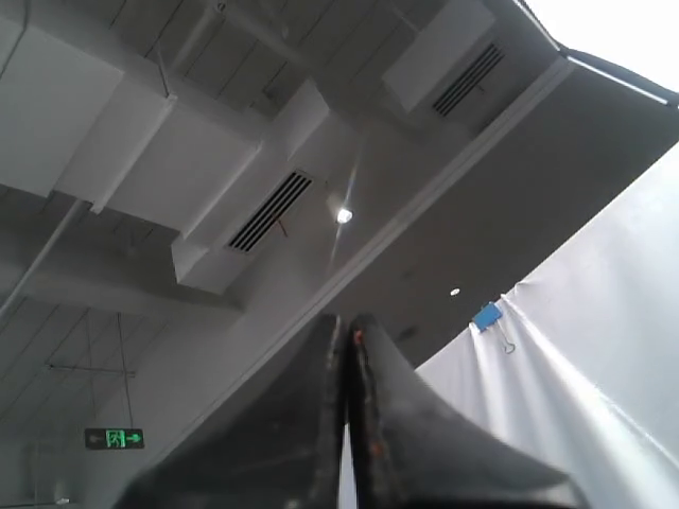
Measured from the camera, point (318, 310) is 2618 millimetres away.
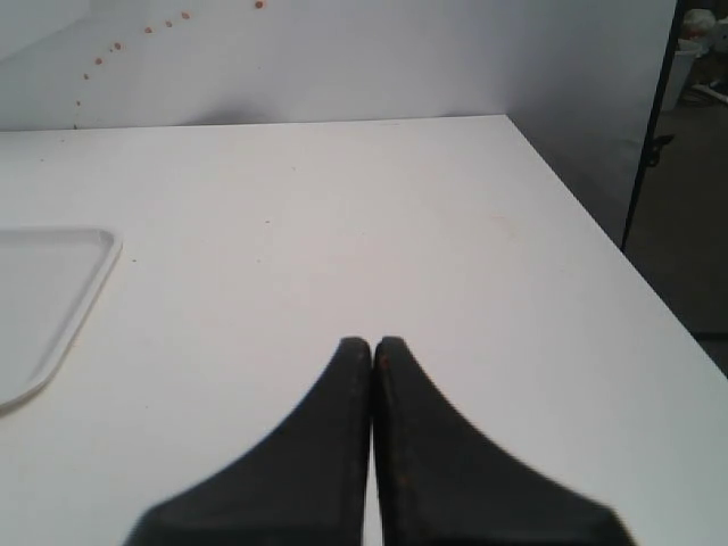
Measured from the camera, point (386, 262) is 454 millimetres away.
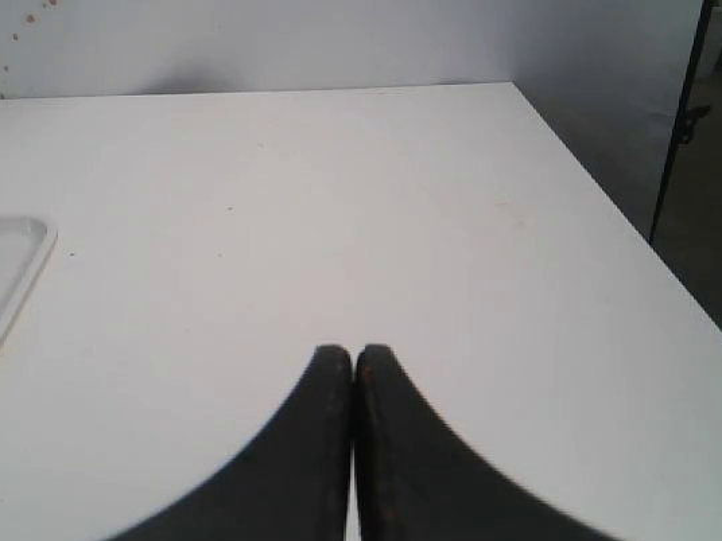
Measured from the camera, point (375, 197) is 524 millimetres away.
